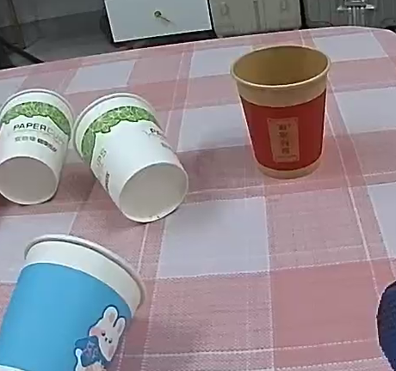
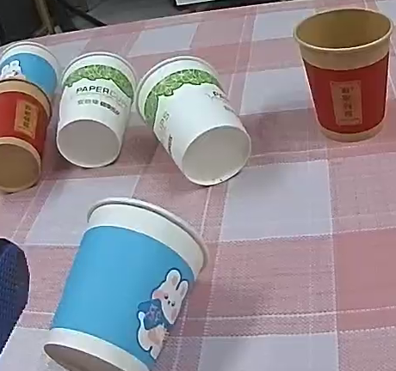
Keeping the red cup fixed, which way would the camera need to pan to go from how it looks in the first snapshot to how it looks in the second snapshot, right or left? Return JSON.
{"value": "left"}
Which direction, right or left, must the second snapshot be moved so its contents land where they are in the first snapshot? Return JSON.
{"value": "left"}
